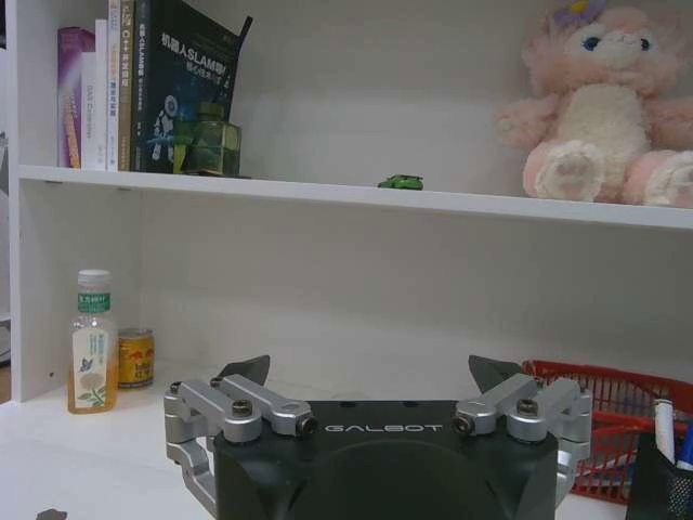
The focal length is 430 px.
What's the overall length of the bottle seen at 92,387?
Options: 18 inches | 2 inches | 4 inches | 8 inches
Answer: 8 inches
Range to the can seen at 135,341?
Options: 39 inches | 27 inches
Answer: 27 inches
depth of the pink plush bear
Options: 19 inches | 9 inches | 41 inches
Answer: 19 inches
